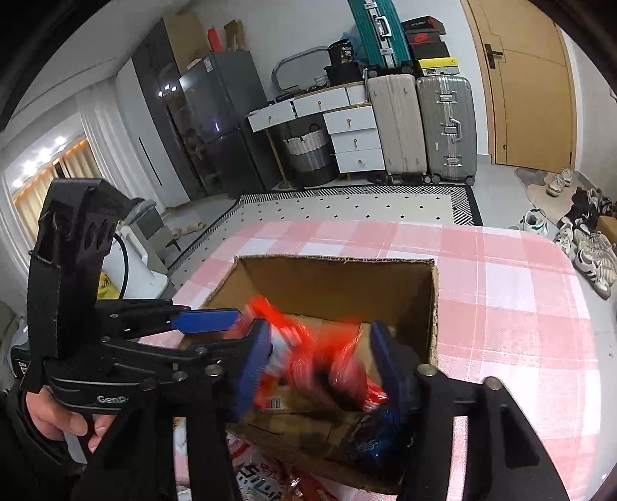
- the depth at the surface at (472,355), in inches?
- The camera is 8 in from the surface at (472,355).
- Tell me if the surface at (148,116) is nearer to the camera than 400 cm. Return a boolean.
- true
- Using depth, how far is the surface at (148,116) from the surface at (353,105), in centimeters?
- 253 cm
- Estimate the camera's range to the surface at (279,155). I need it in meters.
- About 1.98 m.
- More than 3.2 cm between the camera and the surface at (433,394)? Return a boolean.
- true
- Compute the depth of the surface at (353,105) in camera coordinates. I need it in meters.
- I'd say 1.42 m.
